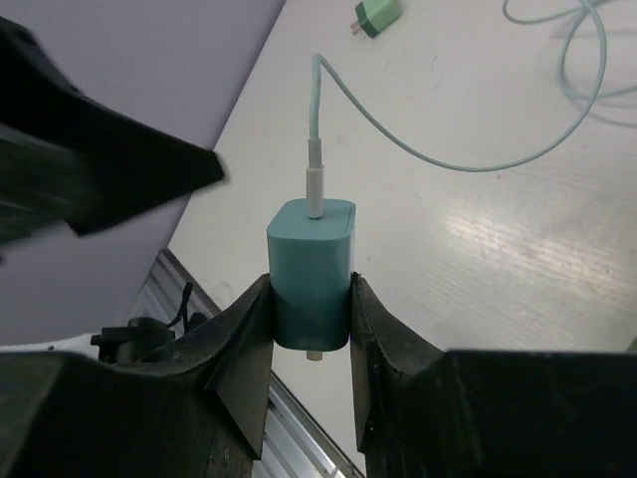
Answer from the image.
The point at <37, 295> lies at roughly 603 mm from the camera.
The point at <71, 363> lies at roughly 40 mm from the camera.
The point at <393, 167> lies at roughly 410 mm from the camera.
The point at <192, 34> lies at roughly 610 mm from the camera.
